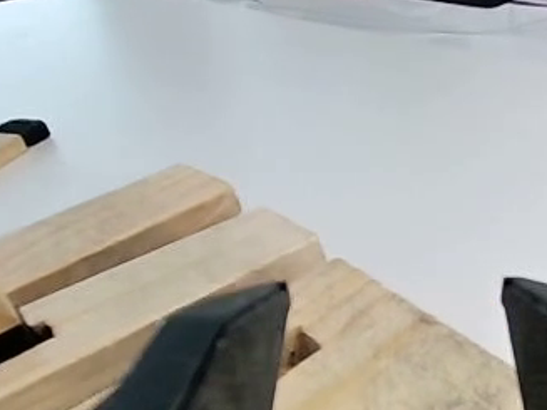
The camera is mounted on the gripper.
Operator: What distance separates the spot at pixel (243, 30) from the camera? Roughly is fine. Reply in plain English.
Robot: The spot at pixel (243, 30) lies at roughly 575 millimetres from the camera.
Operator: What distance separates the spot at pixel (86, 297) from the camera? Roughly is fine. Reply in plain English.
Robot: The spot at pixel (86, 297) lies at roughly 195 millimetres from the camera.
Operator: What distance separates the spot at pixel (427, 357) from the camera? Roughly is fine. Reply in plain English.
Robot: The spot at pixel (427, 357) lies at roughly 140 millimetres from the camera.
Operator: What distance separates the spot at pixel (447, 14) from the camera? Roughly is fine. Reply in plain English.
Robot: The spot at pixel (447, 14) lies at roughly 602 millimetres from the camera.
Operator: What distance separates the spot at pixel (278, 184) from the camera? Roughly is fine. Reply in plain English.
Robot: The spot at pixel (278, 184) lies at roughly 287 millimetres from the camera.
